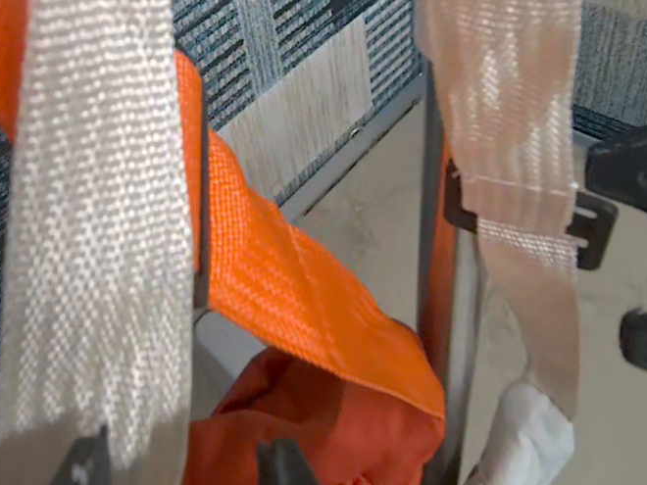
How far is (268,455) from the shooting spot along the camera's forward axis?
95 millimetres

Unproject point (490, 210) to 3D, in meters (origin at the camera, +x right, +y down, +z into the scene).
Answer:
(0.040, -0.009, 0.181)

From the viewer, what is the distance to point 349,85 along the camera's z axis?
0.639m

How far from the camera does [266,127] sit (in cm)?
57.1

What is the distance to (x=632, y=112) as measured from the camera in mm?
662

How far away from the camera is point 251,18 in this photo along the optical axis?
0.494 meters

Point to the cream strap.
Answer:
(96, 141)

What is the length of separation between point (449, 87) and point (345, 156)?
512 millimetres

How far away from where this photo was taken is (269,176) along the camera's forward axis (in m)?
0.607

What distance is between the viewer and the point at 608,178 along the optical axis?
0.694ft

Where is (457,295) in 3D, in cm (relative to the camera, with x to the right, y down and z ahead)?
(4.1, 1.4, 23.7)

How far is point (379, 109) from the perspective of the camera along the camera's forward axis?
2.293 ft
